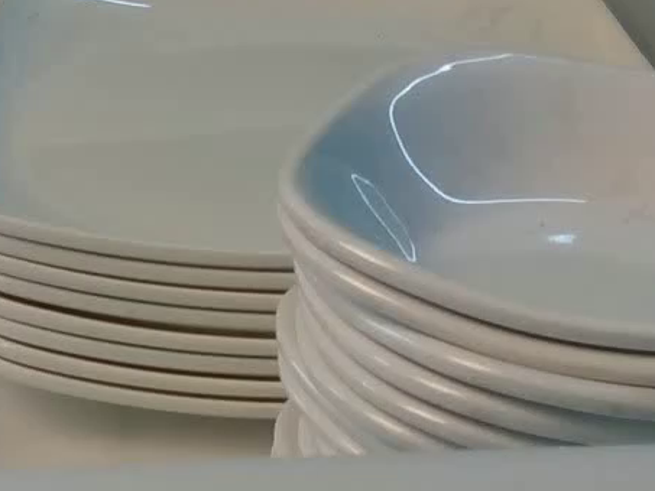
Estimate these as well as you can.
what is the distance from camera to point [262, 120] minus the distance to point [145, 419]
In inches, please. Answer: 2.4
Distance of point [262, 120] relative to point [411, 52], in inches? Answer: 3.1
Give me the range from the camera to point [132, 189]. In inches, please. Answer: 16.0
Now find how far point [38, 366] is from point [229, 42]. In inches, please. Answer: 7.2
